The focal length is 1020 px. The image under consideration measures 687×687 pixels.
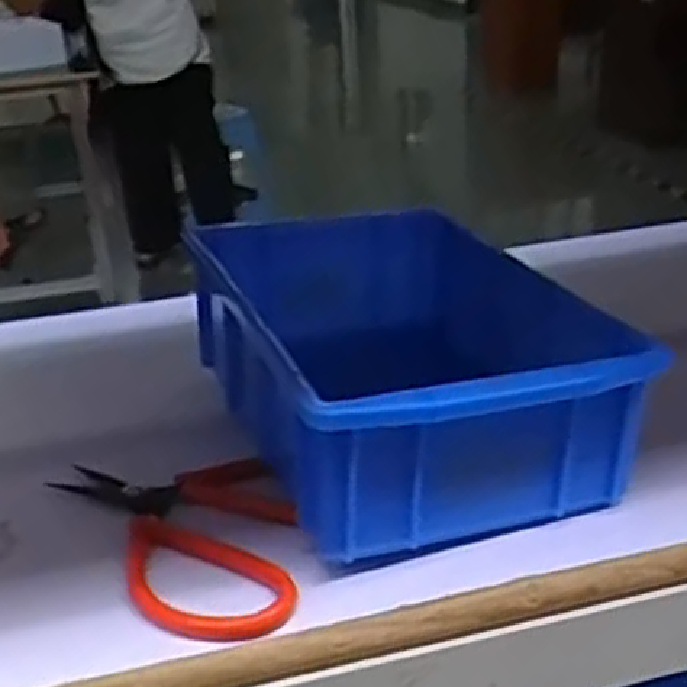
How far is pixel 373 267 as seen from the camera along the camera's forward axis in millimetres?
493

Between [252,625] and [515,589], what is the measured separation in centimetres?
8.8

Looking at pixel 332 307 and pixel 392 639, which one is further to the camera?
pixel 332 307

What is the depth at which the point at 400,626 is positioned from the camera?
331 mm

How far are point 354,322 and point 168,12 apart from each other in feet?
8.258

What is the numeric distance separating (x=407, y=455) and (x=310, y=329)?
0.616 ft

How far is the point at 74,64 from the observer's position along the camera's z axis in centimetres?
261.2

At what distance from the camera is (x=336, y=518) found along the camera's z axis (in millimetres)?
333

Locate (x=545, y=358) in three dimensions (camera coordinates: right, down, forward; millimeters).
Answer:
(84, 6, 421)

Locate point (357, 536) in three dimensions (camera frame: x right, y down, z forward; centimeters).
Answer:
(0.5, 6.4, 33.5)

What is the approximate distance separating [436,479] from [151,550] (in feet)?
0.354

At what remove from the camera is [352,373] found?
1.668ft

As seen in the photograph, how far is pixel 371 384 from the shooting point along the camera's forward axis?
509mm

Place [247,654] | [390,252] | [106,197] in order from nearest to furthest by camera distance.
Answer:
1. [247,654]
2. [390,252]
3. [106,197]

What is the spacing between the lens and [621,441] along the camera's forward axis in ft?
1.191

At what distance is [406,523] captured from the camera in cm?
34.0

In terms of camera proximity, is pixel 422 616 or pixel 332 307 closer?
pixel 422 616

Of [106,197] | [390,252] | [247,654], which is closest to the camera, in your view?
[247,654]

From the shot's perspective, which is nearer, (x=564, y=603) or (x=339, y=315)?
(x=564, y=603)

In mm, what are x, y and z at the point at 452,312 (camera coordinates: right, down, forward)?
(51, -14, 472)

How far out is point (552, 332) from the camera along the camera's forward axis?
41.1cm

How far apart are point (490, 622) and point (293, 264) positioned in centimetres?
21.4

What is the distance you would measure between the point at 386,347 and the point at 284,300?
2.18 inches
